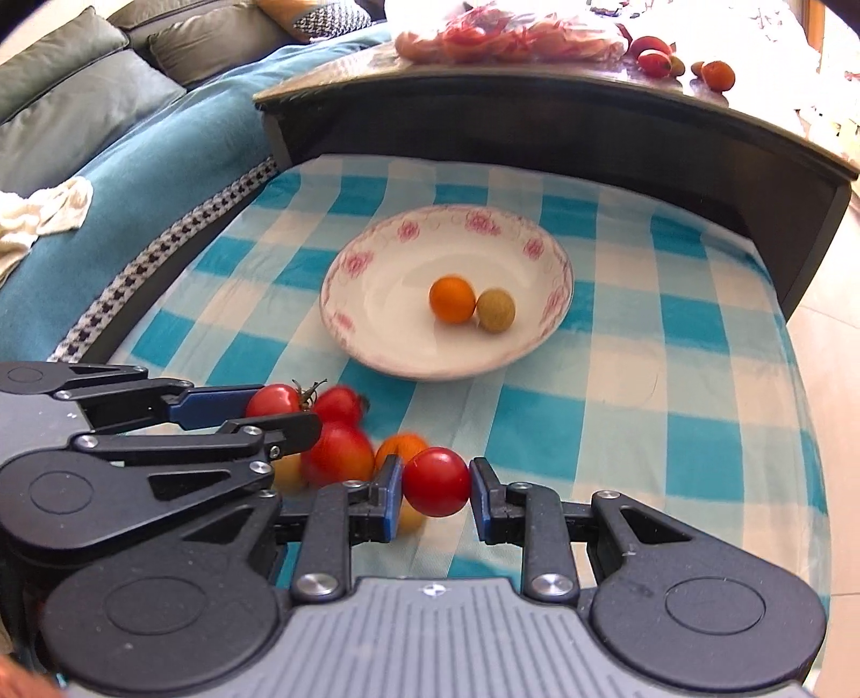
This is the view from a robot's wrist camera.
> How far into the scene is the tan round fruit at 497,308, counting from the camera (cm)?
26cm from the camera.
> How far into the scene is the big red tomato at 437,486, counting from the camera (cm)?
13cm from the camera.
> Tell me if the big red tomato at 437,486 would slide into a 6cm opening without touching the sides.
Yes.
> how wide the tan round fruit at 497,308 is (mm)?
Close to 26mm.
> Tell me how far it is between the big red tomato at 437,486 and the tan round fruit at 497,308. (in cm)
My estimate is 16cm.
